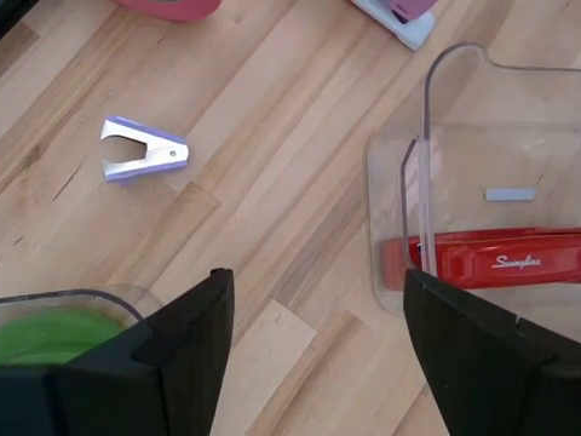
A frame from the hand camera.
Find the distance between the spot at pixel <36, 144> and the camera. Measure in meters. 0.257
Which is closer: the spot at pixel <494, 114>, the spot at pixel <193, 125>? spot at pixel <193, 125>
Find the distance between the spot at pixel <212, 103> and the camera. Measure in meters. 0.280
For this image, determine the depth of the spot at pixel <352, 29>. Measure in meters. 0.304
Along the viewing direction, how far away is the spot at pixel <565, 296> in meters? 0.325
